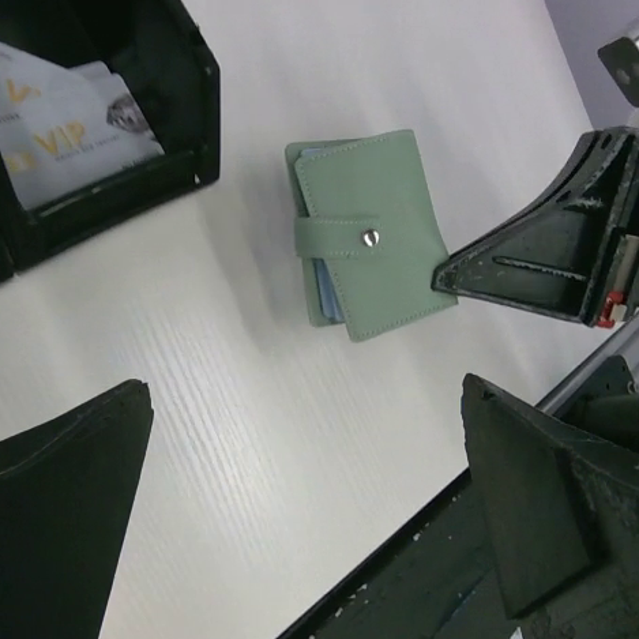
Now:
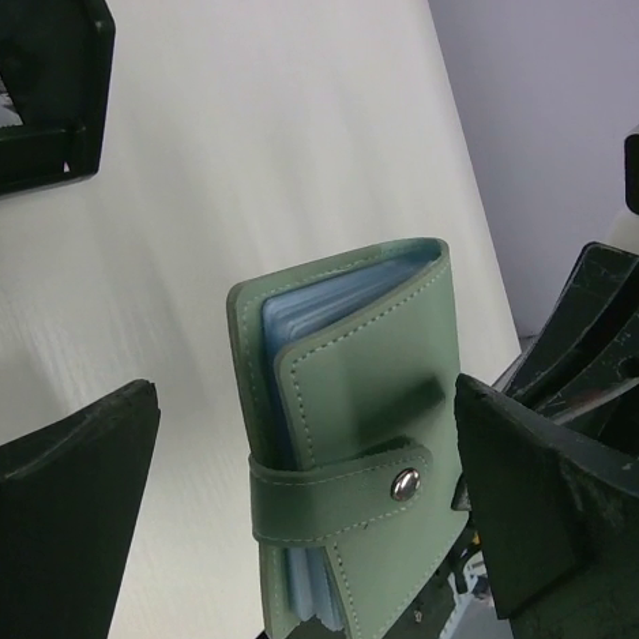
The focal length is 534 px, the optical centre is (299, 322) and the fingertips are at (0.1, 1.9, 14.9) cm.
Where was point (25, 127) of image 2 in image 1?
[165, 155]
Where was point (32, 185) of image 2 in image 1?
[174, 196]
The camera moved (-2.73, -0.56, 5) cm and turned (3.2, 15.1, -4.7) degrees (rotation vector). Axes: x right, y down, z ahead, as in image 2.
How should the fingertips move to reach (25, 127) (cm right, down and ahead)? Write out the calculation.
Match in image 1: (165, 155)
Lens distortion: small
Without the rotation = (165, 155) rotated by (-3.2, -15.1, 4.7) degrees = (20, 154)
Disparity in y = 154 - 127 = 27 px
Pixels from centre = 154 - 322 = -168 px
Depth = (focal length * move down - pixels from centre * move ahead) / disparity = (534 * (-0.56) - (-168) * 5) / 27 = (-299.04 - (-840)) / 27 = 540.96 / 27 = 20.0 cm
Right of the camera: about -10.4 cm
Down from the camera: about -7.4 cm
From the fingertips = (right, down, depth) - fingertips = (-10.4, -7.4, 20.0) - (0.1, 1.9, 14.9) = (-10.5, -9.3, 5.1) cm
If I closed now, would that point be between the fingertips? no
